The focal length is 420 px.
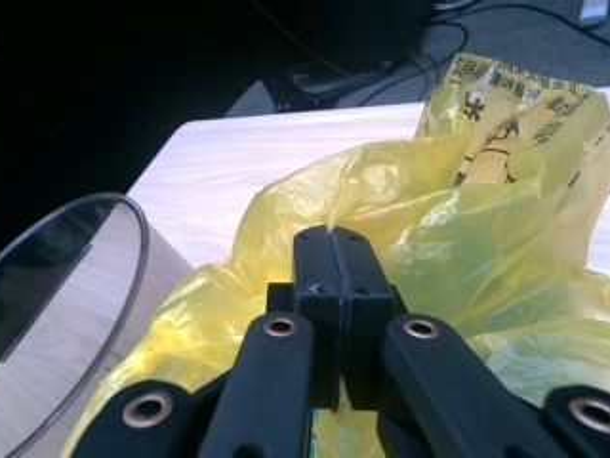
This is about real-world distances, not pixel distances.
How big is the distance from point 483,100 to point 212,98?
1388 mm

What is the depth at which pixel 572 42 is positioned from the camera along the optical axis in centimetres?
135.1

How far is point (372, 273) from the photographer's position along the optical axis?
0.09 meters

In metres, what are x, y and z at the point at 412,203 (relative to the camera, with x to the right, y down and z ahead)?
(0.037, -0.009, 0.144)

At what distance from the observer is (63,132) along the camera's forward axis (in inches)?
40.67

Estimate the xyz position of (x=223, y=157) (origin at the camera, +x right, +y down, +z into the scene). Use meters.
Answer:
(-0.105, -0.092, 0.530)

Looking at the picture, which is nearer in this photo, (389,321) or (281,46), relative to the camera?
(389,321)

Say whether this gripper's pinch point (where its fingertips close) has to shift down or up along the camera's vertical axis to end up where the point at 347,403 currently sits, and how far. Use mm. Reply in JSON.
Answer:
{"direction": "down", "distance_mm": 30}

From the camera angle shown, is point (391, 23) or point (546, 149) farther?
point (391, 23)

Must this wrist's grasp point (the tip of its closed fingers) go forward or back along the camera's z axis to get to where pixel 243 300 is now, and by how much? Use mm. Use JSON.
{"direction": "forward", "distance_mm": 27}

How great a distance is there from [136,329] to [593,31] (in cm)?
165.8

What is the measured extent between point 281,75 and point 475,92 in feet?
5.03

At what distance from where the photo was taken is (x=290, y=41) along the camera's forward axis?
1.56m

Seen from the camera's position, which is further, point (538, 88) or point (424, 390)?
point (538, 88)

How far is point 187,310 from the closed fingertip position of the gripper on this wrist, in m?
0.05

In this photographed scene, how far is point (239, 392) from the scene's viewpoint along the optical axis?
5.7cm

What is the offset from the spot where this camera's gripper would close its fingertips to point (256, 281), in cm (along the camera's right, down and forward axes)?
(-2.1, 1.2, 3.5)

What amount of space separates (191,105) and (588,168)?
4.432 ft

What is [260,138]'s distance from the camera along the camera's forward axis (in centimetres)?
51.8

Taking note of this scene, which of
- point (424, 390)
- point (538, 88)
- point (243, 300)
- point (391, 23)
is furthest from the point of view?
point (391, 23)

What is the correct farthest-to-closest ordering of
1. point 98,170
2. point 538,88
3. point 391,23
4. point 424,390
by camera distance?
point 391,23, point 98,170, point 538,88, point 424,390

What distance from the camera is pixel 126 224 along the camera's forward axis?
0.811 feet

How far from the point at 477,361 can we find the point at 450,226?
76 millimetres

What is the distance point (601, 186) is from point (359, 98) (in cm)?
158.9

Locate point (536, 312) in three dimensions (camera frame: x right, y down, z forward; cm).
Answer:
(7.5, 2.7, 13.7)

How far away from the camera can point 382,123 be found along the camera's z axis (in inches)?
16.95

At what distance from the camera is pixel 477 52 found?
5.026ft
